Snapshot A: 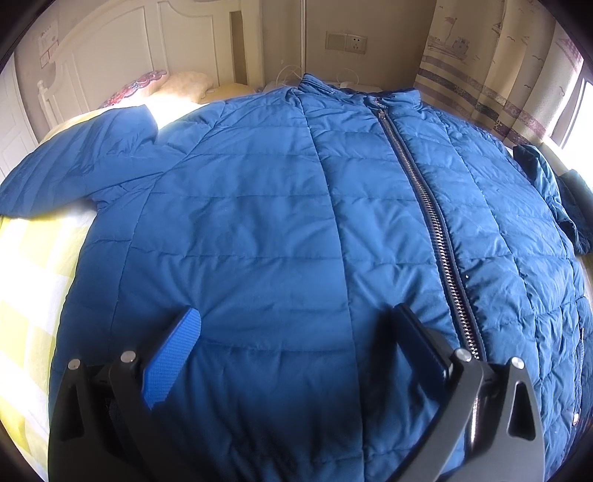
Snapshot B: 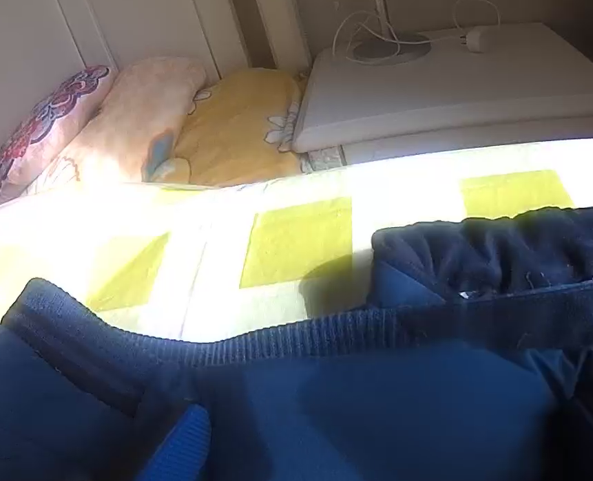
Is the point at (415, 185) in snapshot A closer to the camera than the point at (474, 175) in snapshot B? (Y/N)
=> Y
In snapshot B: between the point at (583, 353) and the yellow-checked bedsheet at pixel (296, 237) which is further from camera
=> the yellow-checked bedsheet at pixel (296, 237)
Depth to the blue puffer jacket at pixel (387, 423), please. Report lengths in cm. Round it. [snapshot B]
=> 9 centimeters
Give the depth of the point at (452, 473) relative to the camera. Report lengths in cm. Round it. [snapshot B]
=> 8 centimeters
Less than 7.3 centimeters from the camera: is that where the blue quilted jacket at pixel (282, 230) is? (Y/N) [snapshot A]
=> N
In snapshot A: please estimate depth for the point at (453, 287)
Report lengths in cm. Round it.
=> 11 centimeters
